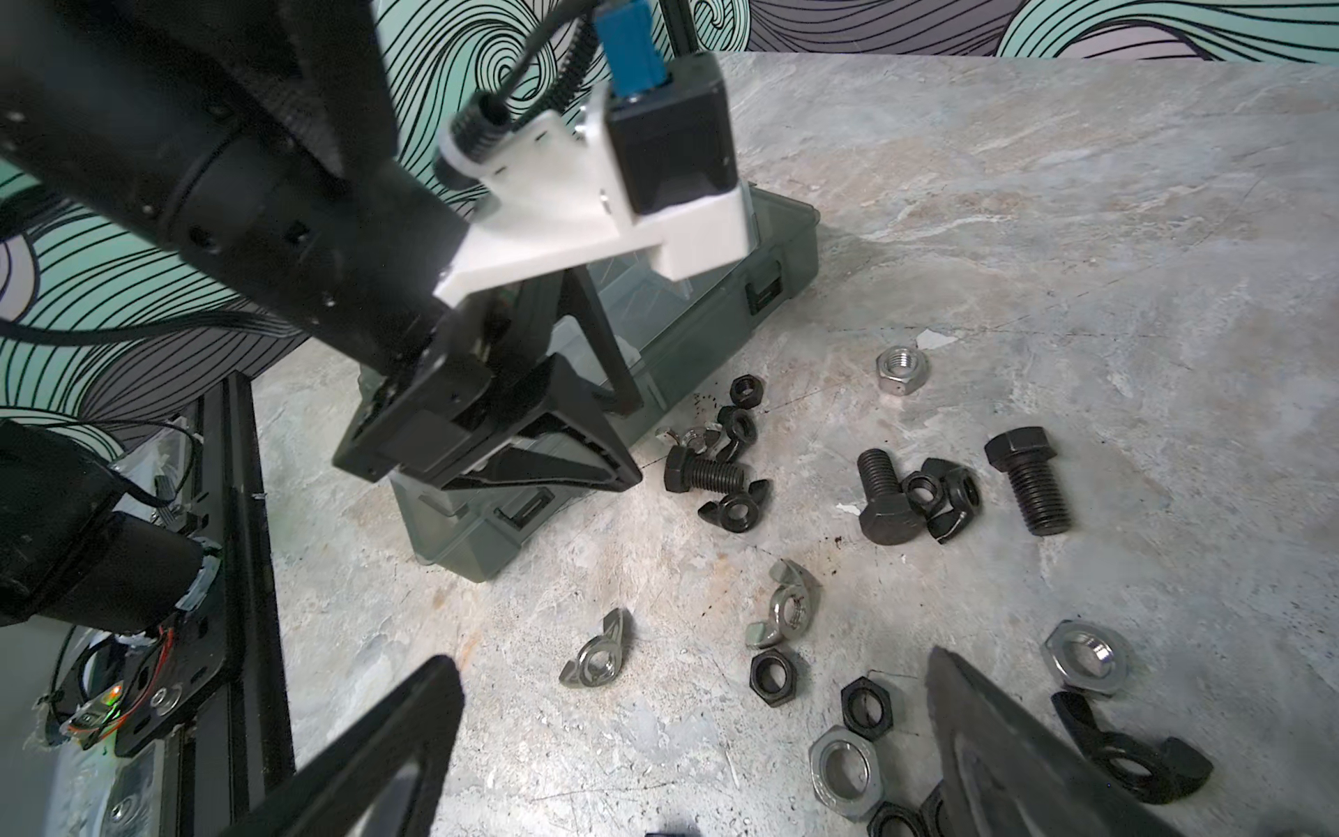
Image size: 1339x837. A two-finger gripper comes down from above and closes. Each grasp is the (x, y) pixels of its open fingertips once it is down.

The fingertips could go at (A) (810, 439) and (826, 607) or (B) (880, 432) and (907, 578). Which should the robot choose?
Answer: B

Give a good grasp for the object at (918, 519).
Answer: [[882, 421], [921, 591]]

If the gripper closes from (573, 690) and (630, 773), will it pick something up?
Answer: No

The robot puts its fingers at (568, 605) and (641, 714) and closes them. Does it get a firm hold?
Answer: Yes

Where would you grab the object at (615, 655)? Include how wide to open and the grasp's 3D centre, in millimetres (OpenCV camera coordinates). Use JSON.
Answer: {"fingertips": [[573, 628], [623, 695]], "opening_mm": 43, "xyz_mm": [-44, 111, 223]}

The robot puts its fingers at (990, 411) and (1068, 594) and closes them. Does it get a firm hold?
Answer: Yes

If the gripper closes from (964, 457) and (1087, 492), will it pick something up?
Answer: Yes

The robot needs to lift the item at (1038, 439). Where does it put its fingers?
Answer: [[959, 453], [1103, 525]]

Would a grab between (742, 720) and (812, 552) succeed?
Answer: Yes

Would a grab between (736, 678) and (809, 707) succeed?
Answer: Yes

